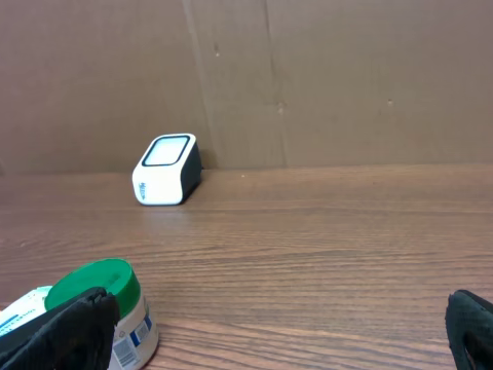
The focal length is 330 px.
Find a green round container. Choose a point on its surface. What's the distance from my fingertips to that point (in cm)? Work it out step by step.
Where the fingertips would meet: at (287, 306), depth ≈ 9.5 cm
Green round container: at (109, 273), depth ≈ 27.6 cm
Forward = object depth - fingertip depth = 27.6 - 9.5 = 18.1 cm
Right of the fingertips ≈ -14.8 cm
Down from the fingertips ≈ 4.0 cm
Distance = √(forward² + right² + down²) = √(18.1² + (-14.8)² + 4.0²) = 23.7 cm
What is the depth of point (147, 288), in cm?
38.3
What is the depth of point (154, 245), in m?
0.464
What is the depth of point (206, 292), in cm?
36.6
